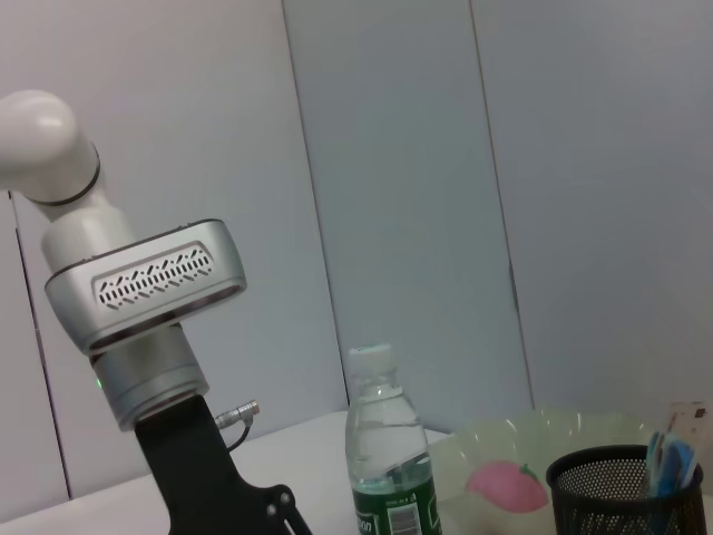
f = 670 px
- Please report the distance between the lens and the bottle at (387, 451). Use mm.
= 465
- Okay, how far behind the spot at (193, 284) does the spot at (670, 244) sit? Use mm.
= 148
- Does the camera see the spot at (171, 416) at a greater distance than the spot at (133, 220)?
= no
- Is the spot at (513, 301) nearer to the camera than the spot at (246, 399), or the other way round?
= spot at (513, 301)
- the depth at the spot at (329, 322)? Use mm.
= 1043
- Find the real distance, not the image one, between the spot at (193, 284) and the spot at (171, 416). Use mm.
= 88
- I need the actual distance from the spot at (670, 244) to the bottle at (387, 451), not the on-screen one. Use mm.
= 285
